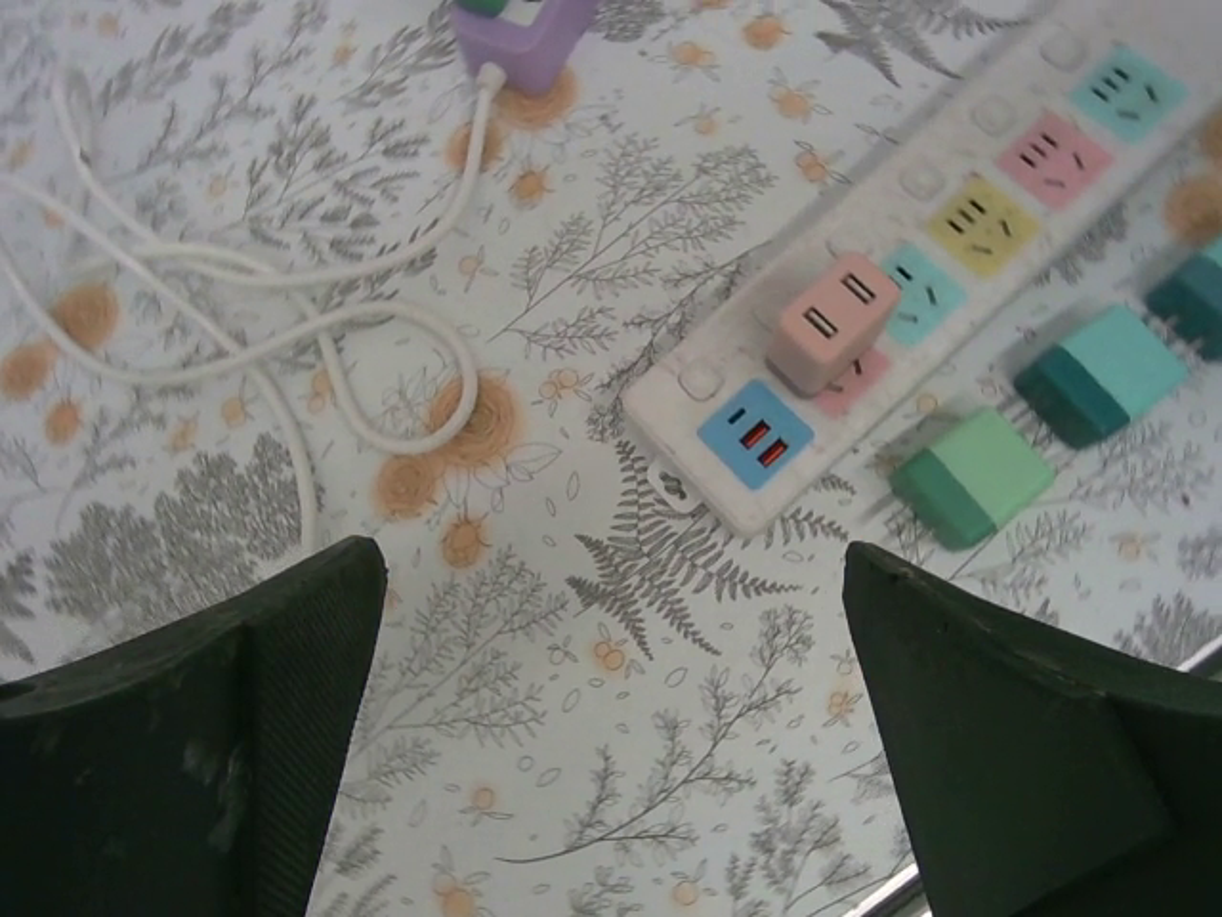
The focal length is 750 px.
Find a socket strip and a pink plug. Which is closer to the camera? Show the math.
Socket strip: at (1033, 81), depth ≈ 31.1 cm
Pink plug: at (829, 325), depth ≈ 25.7 cm
Comparison: 25.7 < 31.1
Closer: pink plug
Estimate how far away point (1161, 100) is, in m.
0.302
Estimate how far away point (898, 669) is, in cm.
12.0
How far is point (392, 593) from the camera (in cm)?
33.5
